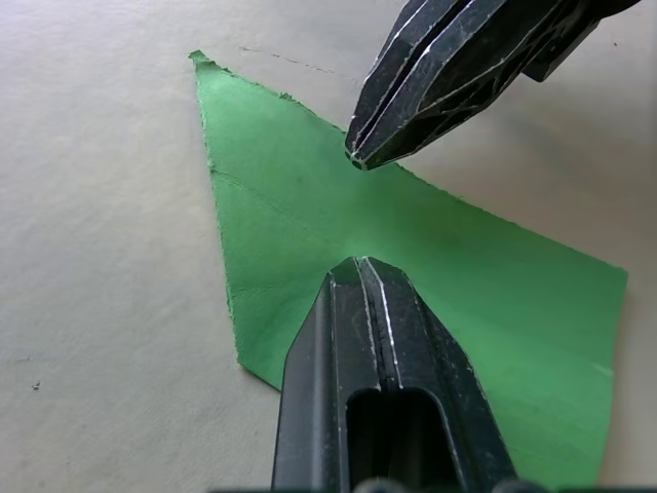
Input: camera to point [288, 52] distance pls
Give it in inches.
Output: About 5.4 inches.
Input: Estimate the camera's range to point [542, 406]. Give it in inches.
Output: About 3.5 inches.
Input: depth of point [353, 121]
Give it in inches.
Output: About 4.1 inches.
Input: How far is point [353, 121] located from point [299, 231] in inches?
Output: About 1.2 inches.
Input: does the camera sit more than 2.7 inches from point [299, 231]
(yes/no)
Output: Yes.
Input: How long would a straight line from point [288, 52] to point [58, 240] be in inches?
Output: About 3.7 inches.
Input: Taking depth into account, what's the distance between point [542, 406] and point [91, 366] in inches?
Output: About 3.8 inches.
